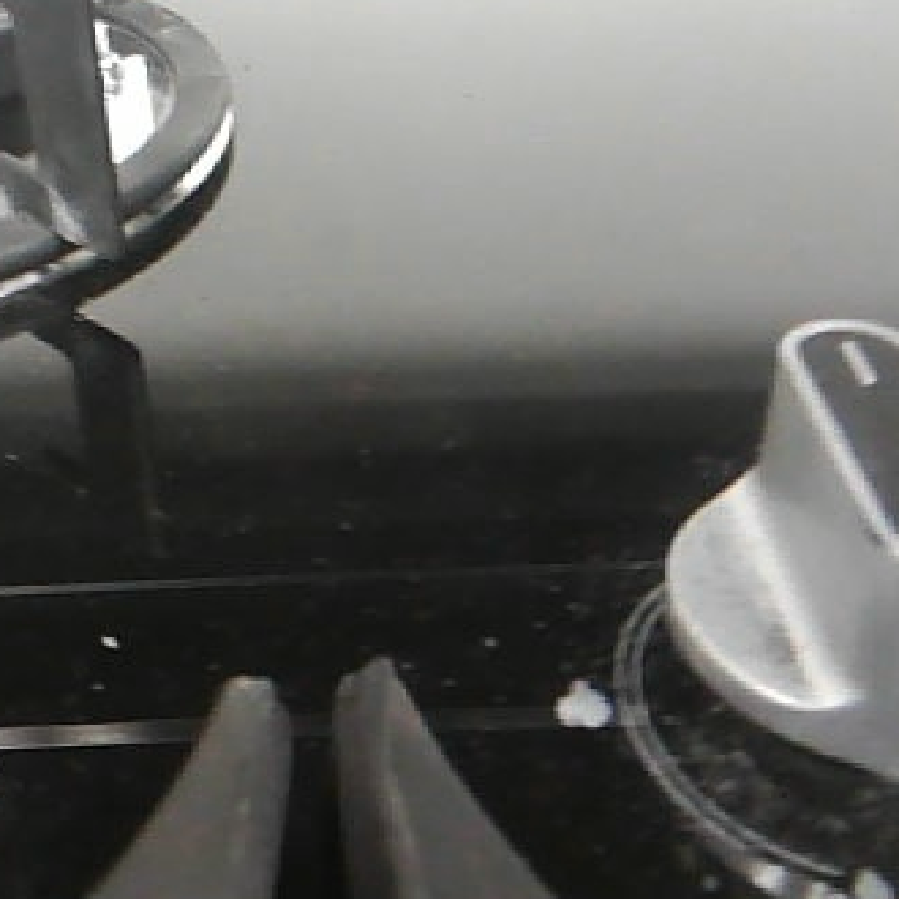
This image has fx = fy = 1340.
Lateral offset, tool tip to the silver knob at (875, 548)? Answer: right 55 millimetres
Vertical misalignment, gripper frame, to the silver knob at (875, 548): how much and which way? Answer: up 12 millimetres
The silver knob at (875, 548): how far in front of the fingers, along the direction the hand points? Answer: roughly 18 millimetres
